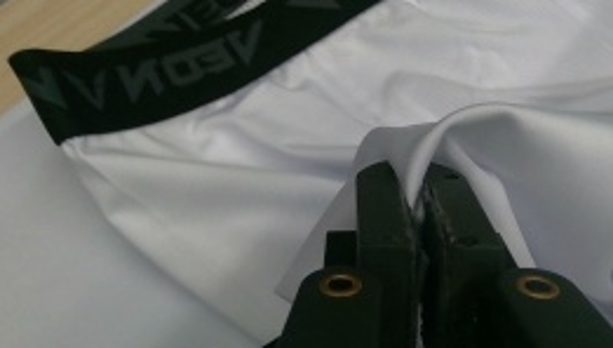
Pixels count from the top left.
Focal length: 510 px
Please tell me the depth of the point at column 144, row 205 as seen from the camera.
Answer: Around 21.8 centimetres
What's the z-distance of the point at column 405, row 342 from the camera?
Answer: Around 7.7 centimetres
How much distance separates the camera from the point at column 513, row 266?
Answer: Around 7.6 centimetres
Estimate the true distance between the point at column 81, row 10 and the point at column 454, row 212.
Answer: Around 28.9 centimetres
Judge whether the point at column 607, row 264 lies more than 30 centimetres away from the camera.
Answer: No
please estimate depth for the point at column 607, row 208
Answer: Around 13.0 centimetres
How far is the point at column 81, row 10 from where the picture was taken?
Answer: Around 30.8 centimetres
